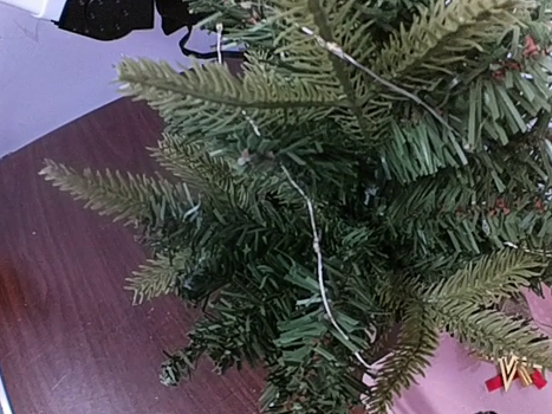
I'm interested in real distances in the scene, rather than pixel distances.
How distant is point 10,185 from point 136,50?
12.45 inches

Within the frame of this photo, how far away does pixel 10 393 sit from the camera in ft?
1.126

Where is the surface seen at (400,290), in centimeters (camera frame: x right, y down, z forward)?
(6.4, 4.3, 19.9)

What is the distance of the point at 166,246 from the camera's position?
17.4cm

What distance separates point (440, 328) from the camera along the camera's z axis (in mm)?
162

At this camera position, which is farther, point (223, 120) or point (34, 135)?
point (34, 135)

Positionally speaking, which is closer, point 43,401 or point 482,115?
point 482,115

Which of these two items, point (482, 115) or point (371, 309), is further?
point (371, 309)

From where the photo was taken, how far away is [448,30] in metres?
0.079

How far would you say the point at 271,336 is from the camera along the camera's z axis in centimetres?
15.8

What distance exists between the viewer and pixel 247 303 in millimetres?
166

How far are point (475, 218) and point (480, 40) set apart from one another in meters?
0.080

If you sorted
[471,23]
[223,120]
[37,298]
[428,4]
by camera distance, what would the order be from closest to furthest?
[471,23] → [428,4] → [223,120] → [37,298]

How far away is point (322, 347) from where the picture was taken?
12.3cm

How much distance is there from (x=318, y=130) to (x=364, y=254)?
0.063m

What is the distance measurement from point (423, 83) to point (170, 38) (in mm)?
678

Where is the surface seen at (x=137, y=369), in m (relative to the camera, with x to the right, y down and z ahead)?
(-0.144, 0.162, 0.370)

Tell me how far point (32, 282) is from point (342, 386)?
1.452 feet

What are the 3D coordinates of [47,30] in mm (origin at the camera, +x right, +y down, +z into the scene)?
(-377, -288, 542)

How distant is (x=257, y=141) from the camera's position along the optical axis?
0.422 feet

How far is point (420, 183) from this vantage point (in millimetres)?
164

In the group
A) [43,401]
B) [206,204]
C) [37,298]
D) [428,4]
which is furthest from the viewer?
[37,298]

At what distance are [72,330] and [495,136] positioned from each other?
1.449 ft
